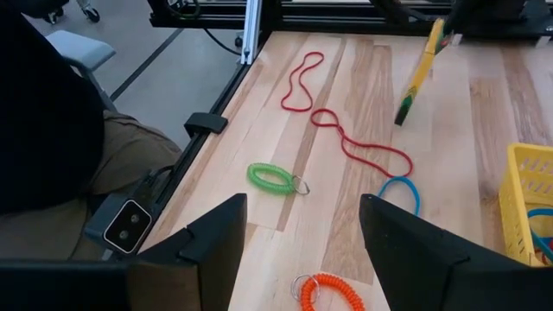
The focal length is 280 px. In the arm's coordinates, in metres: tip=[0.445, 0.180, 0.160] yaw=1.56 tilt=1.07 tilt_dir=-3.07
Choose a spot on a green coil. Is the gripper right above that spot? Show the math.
Green coil: pixel (285, 188)
Where the gripper would land: (318, 307)
Error right in the picture ≈ -0.024 m
Error up in the picture ≈ 0.116 m
Picture right, in the arm's axes = (cos(yaw), sin(yaw)) = (cos(1.56), sin(1.56)) = (0.011, 1.000)
Picture up, in the arm's axes = (-sin(yaw), cos(yaw)) = (-1.000, 0.011)
Move = error right × picture right + error up × picture up = -0.024 × (0.011, 1.000) + 0.116 × (-1.000, 0.011) = (-0.116, -0.023) m
Goal = tip + move = (0.445, 0.180) + (-0.116, -0.023) = (0.329, 0.157) m
Distance to move = √((-0.116)² + (-0.023)²) = 0.118 m
Lined up (within 0.02 m)? 0.118 ≥ 0.02, so no
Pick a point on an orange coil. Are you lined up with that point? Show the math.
Orange coil: pixel (327, 280)
Where the gripper would land: (318, 307)
Error right in the picture ≈ 0.010 m
Error up in the picture ≈ 0.019 m
Picture right, in the arm's axes = (cos(yaw), sin(yaw)) = (cos(1.56), sin(1.56)) = (0.011, 1.000)
Picture up, in the arm's axes = (-sin(yaw), cos(yaw)) = (-1.000, 0.011)
Move = error right × picture right + error up × picture up = 0.010 × (0.011, 1.000) + 0.019 × (-1.000, 0.011) = (-0.019, 0.010) m
Goal = tip + move = (0.445, 0.180) + (-0.019, 0.010) = (0.426, 0.190) m
Distance to move = √((-0.019)² + 0.010²) = 0.021 m
Lined up (within 0.02 m)? 0.021 ≥ 0.02, so no
